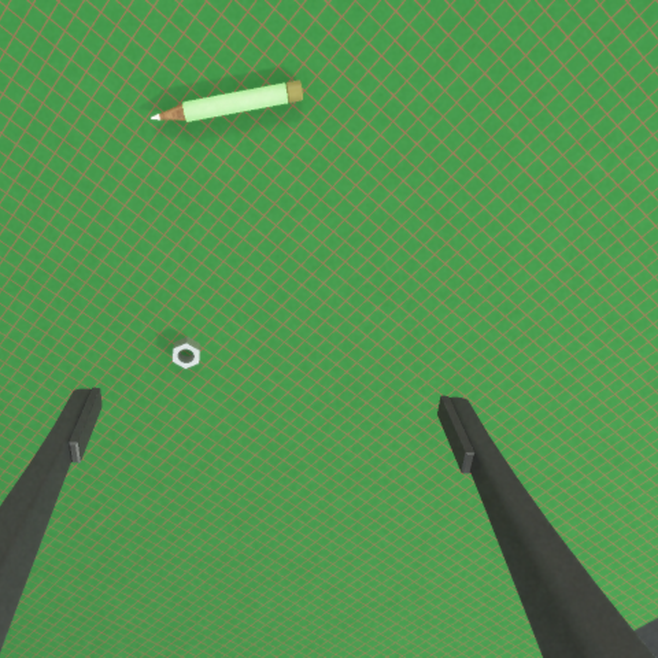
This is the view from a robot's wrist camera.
Sighting down the gripper, is the marker near (235, 102) within 3cm of that line?
no

Is the nut near (184, 359) leftward or rightward of the gripper?
left

side-to-side offset of the spot at (222, 206) from fingertips
Use cm. A rough figure will do.
3cm to the left

I want to know the distance between the gripper fingertips and the spot at (302, 512). Use cm. A rough figure will do.
41cm

How far to go forward till I'm level with the nut near (184, 359), in cm? A rough figure will do.
26cm

